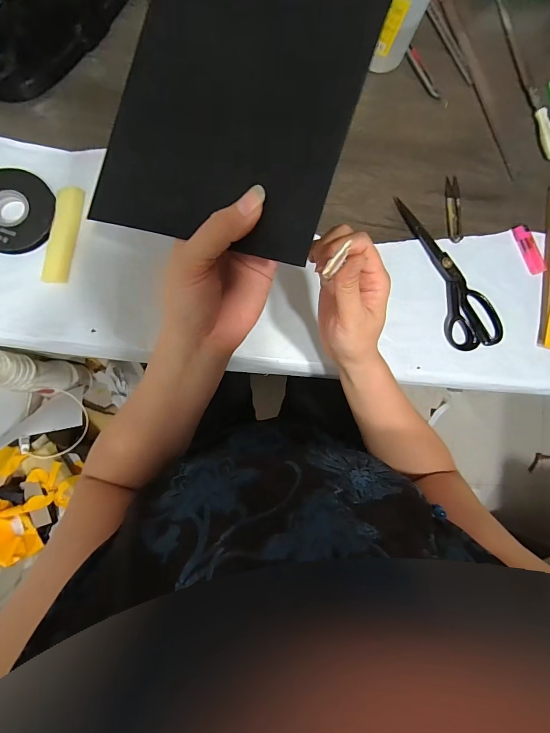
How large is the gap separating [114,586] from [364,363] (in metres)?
0.255

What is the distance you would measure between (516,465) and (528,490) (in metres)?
0.096

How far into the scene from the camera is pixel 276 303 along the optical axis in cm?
46.1

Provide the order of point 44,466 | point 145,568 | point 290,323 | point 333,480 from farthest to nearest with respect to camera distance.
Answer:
point 44,466
point 290,323
point 333,480
point 145,568

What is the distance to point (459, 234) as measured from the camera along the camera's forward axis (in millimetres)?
504

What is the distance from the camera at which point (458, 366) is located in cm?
49.1

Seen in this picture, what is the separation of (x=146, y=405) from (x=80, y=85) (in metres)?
0.498

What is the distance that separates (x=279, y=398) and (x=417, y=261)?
0.334m

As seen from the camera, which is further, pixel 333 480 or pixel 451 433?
pixel 451 433

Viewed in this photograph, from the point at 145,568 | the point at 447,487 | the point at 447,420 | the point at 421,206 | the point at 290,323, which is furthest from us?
the point at 447,420

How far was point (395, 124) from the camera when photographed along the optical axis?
0.509 meters

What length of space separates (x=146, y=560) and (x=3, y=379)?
713mm

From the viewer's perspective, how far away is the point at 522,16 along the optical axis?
55.8 centimetres

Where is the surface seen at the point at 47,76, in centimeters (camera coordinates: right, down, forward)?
(-30.6, -38.9, 45.8)

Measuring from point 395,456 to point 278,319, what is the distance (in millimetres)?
224

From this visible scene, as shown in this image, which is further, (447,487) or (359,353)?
(447,487)

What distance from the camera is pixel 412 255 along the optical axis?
492mm

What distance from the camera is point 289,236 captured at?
0.650 ft

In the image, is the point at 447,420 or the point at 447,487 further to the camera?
the point at 447,420

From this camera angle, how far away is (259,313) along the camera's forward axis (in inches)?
10.25

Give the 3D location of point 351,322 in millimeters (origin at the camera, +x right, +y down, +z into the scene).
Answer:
(64, -37, 286)

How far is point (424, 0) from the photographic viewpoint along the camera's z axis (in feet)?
1.439

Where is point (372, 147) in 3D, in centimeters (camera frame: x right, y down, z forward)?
(14.4, -32.3, 50.2)
